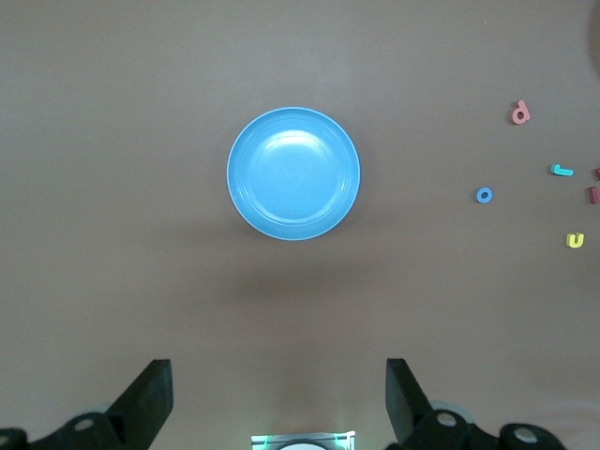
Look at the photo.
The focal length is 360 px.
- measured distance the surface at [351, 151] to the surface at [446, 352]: 39.4 cm
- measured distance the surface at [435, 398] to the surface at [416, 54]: 58.8 cm
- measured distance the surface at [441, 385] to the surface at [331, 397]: 20.1 cm
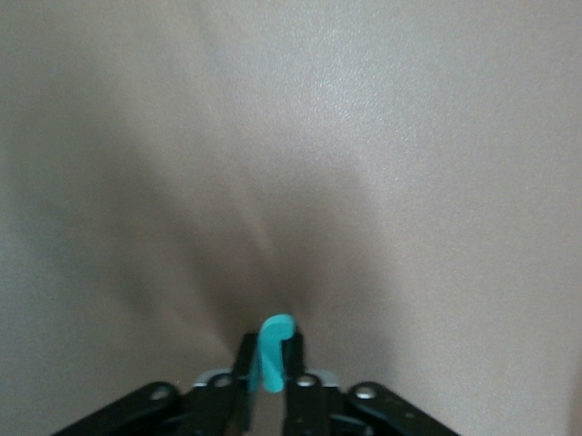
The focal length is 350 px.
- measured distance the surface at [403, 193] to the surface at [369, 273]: 3.8 cm
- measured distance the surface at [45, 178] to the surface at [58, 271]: 4.2 cm
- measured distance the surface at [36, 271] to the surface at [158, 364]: 7.0 cm
